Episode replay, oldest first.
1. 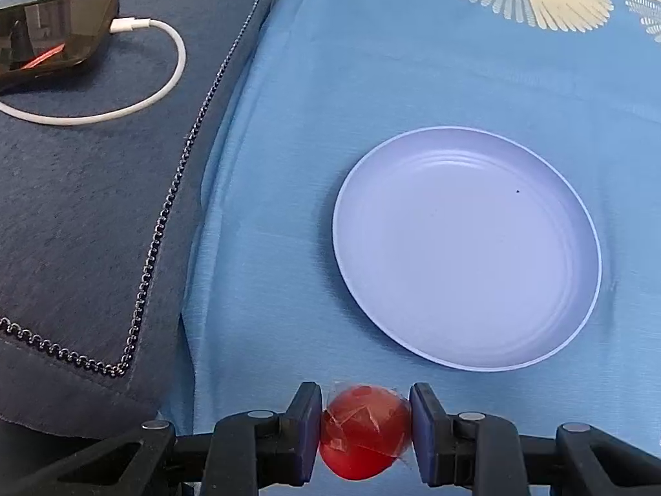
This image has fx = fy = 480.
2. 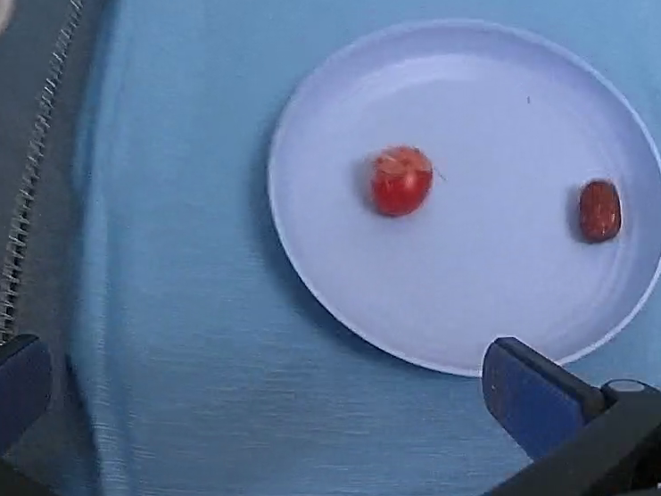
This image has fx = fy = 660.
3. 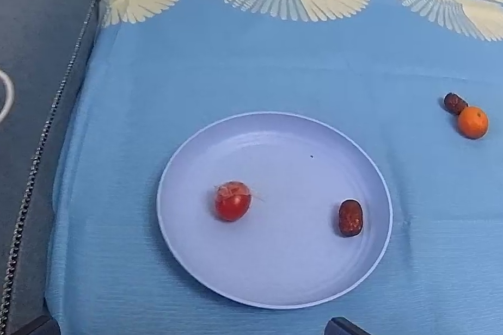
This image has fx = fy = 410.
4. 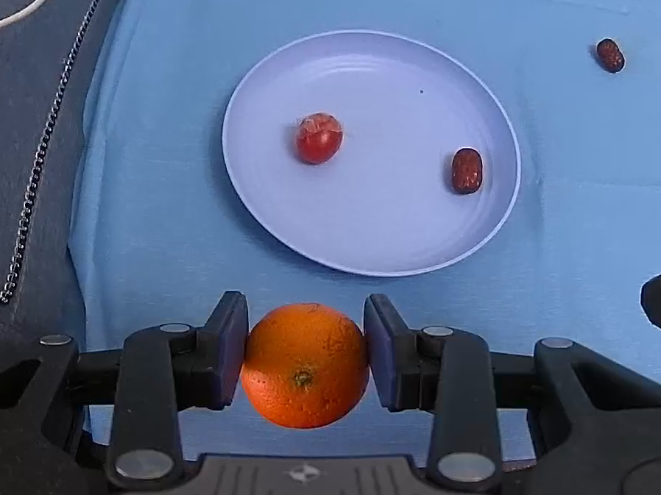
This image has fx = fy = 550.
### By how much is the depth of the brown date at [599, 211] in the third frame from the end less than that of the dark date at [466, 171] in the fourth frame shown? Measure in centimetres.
6.1 centimeters

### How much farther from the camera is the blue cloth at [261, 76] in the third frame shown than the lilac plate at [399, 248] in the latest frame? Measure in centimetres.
11.8 centimeters

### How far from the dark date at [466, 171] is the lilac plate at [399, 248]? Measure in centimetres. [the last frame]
7.2 centimeters

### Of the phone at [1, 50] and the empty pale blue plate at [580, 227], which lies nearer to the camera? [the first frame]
the phone

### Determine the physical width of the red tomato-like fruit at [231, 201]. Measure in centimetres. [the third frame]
3.2 centimeters

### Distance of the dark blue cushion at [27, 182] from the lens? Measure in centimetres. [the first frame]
19.4 centimeters

